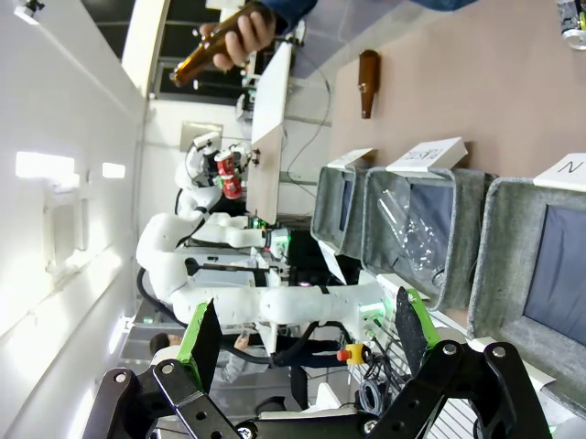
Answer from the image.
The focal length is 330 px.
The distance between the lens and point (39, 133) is 192.4 cm.
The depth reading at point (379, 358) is 96.6 cm.
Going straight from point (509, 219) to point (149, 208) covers 555.8 cm.
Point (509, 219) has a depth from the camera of 38.5 cm.
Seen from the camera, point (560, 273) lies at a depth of 33.2 cm.
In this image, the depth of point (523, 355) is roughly 34.8 cm.
